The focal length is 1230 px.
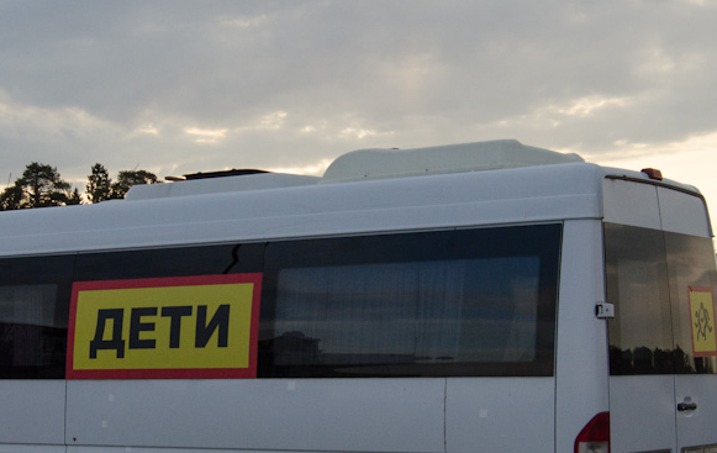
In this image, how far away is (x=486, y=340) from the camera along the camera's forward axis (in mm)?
7285

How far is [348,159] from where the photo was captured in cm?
867

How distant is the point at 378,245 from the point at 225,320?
120cm

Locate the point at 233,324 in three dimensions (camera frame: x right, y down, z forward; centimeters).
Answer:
(-84, 65, 818)

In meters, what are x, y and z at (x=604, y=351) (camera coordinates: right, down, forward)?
(1.37, 0.70, 7.01)

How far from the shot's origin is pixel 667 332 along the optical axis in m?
7.76

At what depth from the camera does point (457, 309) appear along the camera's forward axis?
7.44 m

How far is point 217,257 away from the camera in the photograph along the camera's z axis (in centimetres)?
844

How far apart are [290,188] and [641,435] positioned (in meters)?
2.78

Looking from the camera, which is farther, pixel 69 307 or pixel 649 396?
pixel 69 307

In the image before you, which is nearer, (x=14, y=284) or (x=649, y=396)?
(x=649, y=396)

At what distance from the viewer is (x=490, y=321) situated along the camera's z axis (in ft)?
23.9

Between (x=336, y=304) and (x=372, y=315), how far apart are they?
0.27m

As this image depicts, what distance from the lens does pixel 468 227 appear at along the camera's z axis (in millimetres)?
7568

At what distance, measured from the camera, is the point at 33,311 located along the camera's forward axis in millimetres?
9117

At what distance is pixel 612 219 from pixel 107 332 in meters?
3.61

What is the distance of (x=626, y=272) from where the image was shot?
24.4 feet

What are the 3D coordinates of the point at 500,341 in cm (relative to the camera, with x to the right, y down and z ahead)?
(82, 67, 725)

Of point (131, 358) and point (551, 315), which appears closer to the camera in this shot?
point (551, 315)

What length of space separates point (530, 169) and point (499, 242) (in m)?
0.48

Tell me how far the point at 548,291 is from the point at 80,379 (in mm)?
3531
